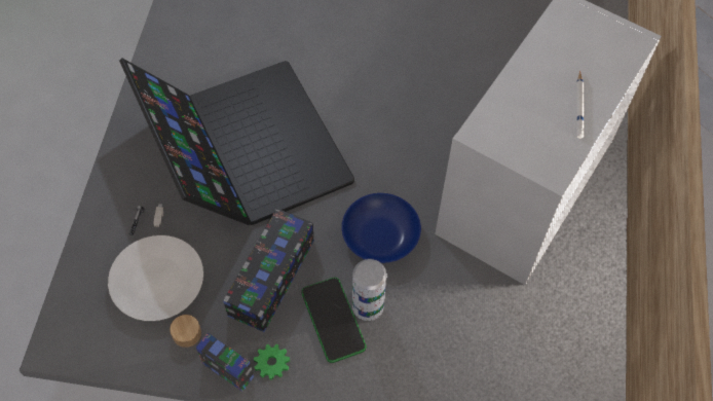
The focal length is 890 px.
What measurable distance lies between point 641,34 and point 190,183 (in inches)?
30.26

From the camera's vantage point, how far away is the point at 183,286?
1520mm

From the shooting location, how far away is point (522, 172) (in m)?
1.289

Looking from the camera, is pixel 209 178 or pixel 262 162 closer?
pixel 209 178

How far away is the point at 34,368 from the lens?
1.450m

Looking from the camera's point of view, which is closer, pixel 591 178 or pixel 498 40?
pixel 591 178

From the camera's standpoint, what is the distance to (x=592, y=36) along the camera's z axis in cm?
141.9

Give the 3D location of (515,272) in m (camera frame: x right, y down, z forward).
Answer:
(0.272, 0.124, 1.519)

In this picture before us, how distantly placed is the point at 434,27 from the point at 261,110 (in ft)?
1.330

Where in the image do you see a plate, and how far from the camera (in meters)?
(155, 278), 1.527 meters

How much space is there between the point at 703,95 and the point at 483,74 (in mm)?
1262

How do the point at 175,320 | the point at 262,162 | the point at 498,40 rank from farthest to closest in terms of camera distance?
the point at 498,40 > the point at 262,162 > the point at 175,320

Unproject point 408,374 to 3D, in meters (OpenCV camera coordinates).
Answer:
(0.085, 0.284, 1.449)

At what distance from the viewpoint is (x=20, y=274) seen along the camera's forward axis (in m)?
2.400

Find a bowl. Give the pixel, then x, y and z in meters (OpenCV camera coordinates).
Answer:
[381,227], at (0.045, 0.048, 1.581)

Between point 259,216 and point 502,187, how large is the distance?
1.520ft

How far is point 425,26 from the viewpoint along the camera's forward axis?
5.974 feet

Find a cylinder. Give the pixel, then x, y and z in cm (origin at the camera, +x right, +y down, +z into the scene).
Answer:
[185,330], at (-27.8, 21.2, 145.7)

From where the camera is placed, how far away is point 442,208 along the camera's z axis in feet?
4.902

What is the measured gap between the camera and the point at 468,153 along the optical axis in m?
1.323

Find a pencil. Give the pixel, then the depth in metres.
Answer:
(579,106), 1.339 metres
